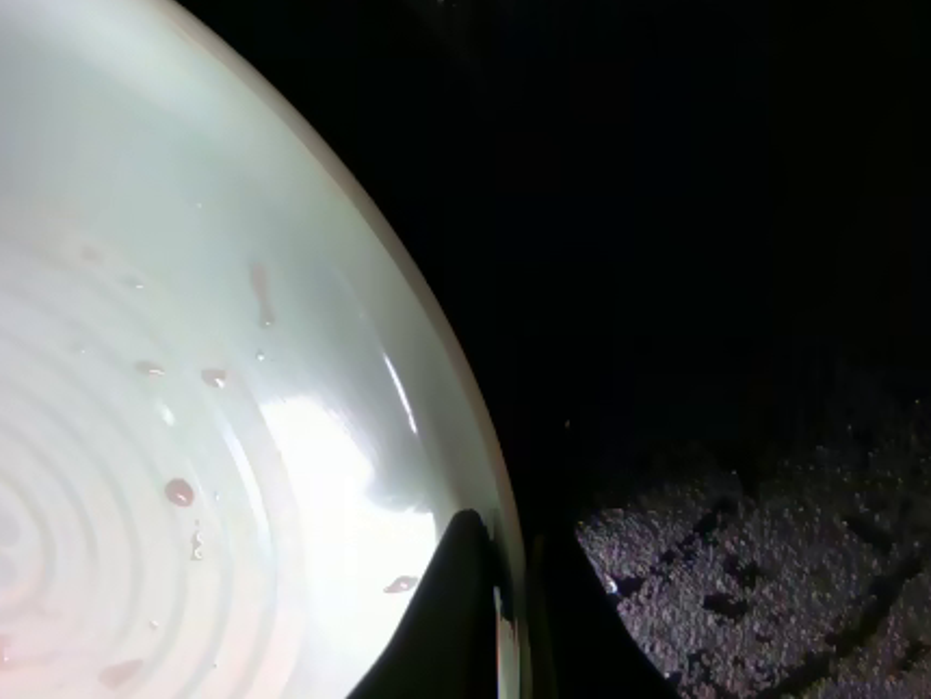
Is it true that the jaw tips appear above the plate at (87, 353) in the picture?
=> No.
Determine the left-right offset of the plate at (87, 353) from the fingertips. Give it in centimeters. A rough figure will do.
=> Just about 6 centimeters to the left.
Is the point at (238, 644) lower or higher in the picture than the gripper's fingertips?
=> In the picture, the point at (238, 644) appears lower than the gripper's fingertips.
